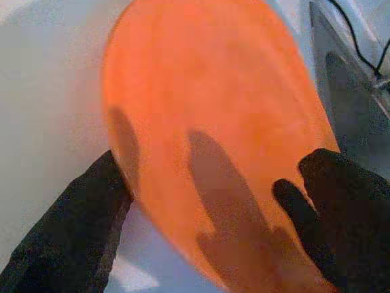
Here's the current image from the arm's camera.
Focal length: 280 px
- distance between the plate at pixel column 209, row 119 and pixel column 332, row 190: 0.083 meters
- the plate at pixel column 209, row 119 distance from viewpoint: 0.153 meters
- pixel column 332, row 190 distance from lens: 0.082 meters
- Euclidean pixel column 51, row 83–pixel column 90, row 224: 0.071 meters
